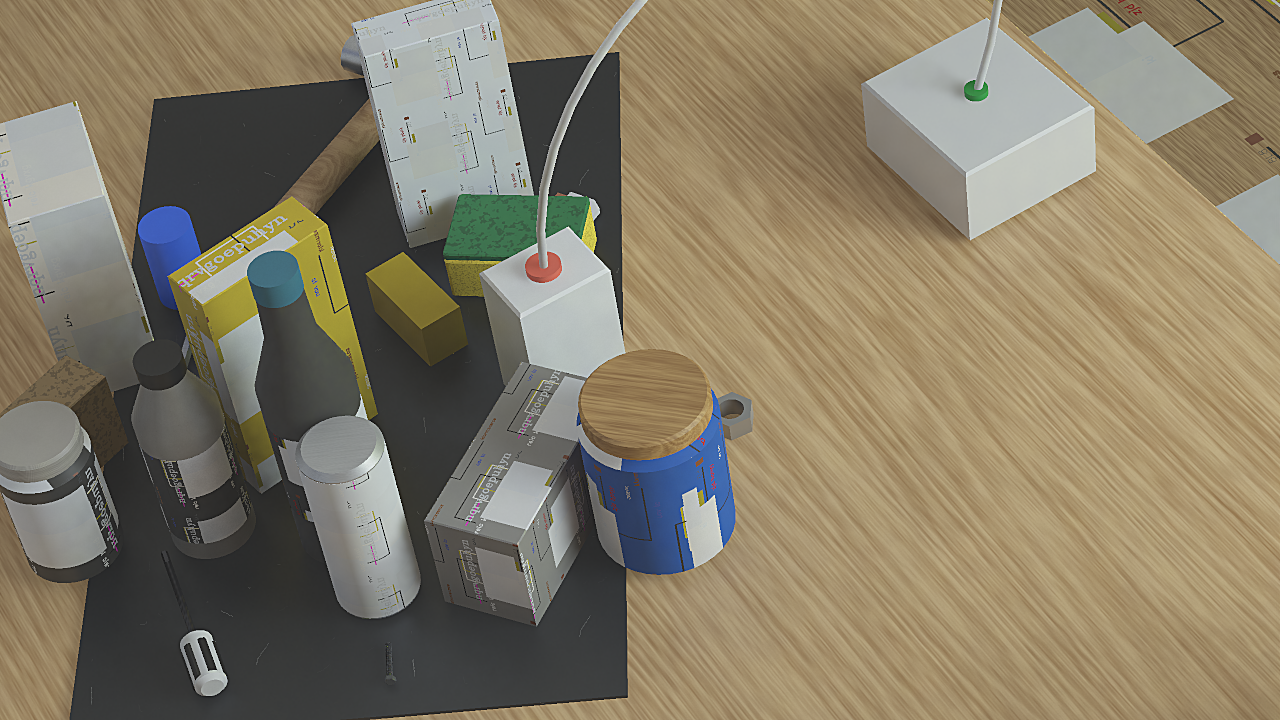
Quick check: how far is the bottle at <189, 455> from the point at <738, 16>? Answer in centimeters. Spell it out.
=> fifty-nine centimetres
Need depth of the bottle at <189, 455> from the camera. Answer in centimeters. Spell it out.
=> one hundred ninety-five centimetres
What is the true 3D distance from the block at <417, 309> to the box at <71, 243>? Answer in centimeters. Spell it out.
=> twenty-three centimetres
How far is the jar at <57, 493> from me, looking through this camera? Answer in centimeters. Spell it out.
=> one hundred ninety-six centimetres
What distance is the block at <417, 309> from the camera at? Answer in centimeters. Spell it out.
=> two hundred ten centimetres
